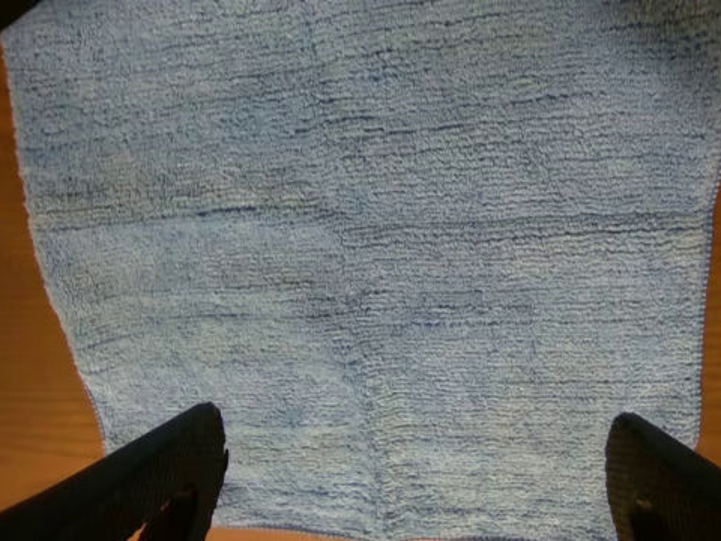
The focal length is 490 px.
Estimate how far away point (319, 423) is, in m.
0.243
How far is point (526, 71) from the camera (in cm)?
17.6
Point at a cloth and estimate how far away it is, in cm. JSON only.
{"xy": [386, 226], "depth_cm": 20.4}
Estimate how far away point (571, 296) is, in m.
0.201
